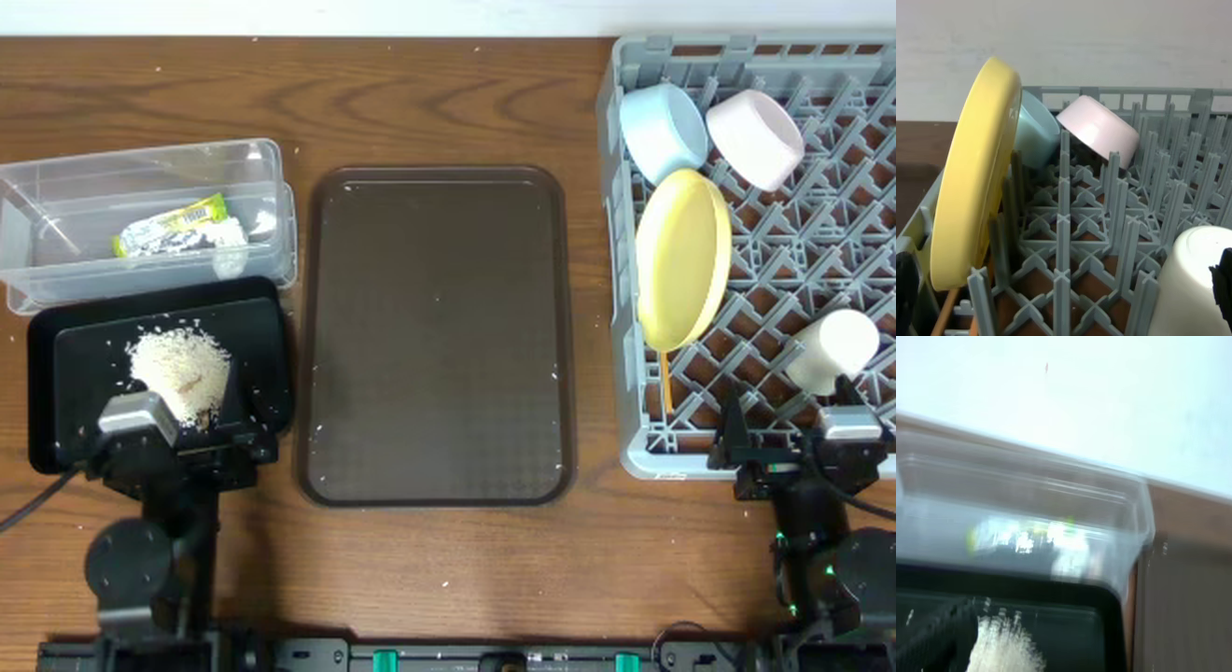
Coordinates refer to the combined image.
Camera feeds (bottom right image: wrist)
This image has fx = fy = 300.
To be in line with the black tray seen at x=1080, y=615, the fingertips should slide 3cm to the left.
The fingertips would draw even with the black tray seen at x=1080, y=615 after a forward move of 17cm.
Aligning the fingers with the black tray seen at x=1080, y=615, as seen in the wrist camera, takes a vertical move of 18cm down.
